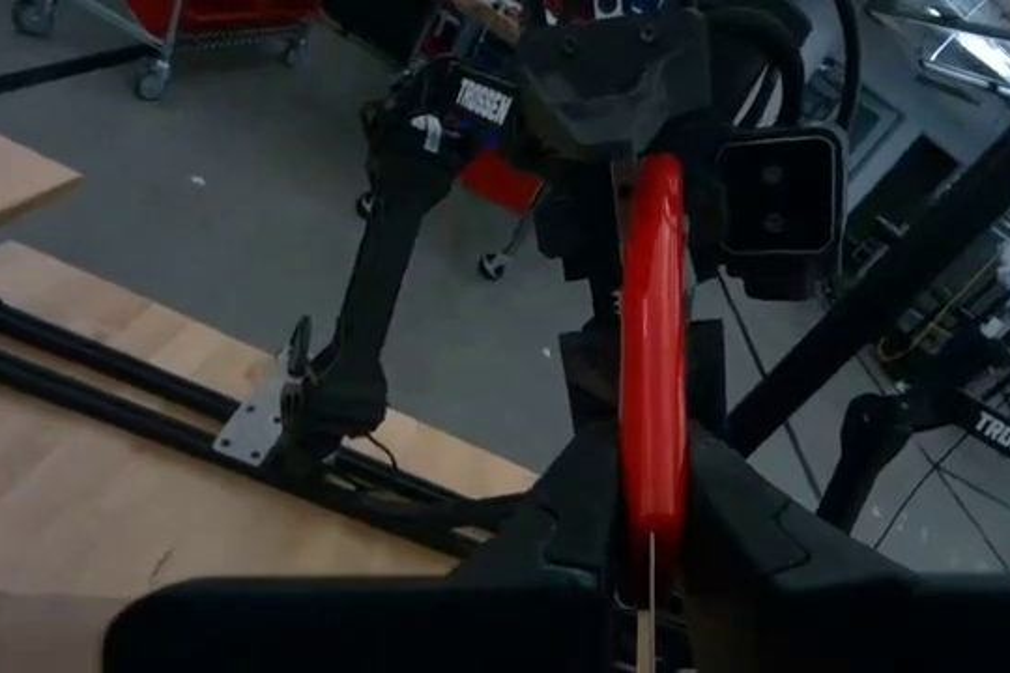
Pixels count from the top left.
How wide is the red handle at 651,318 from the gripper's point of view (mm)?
Approximately 11mm

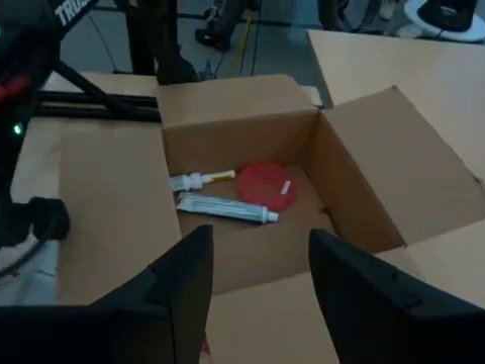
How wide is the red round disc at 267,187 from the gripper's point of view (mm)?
Approximately 126mm

